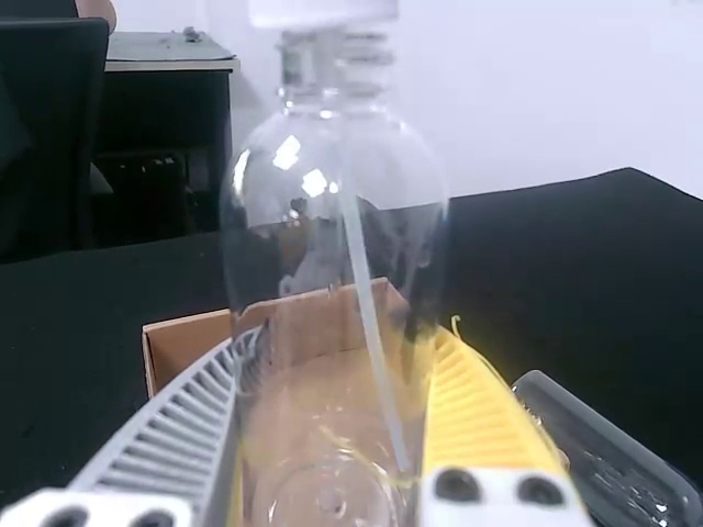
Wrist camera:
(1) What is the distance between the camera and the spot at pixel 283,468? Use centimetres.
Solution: about 10.7 cm
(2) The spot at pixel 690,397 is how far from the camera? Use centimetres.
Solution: about 33.8 cm
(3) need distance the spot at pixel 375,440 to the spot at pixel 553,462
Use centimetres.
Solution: about 3.5 cm
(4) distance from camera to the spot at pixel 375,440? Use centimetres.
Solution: about 10.5 cm
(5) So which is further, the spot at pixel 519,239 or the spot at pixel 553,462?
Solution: the spot at pixel 519,239
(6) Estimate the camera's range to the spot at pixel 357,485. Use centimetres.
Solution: about 10.5 cm
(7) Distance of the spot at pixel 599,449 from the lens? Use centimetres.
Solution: about 29.7 cm
